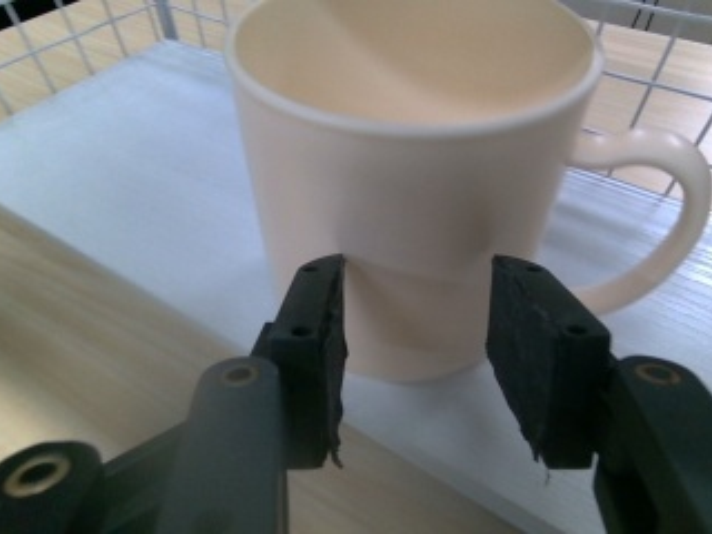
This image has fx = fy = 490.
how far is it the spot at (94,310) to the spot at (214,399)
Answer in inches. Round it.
6
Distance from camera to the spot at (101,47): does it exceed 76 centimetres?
no
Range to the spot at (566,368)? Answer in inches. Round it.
3
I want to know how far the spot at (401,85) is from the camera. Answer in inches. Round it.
7
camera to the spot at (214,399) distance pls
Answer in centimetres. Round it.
6
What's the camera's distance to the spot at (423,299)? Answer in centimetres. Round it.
11
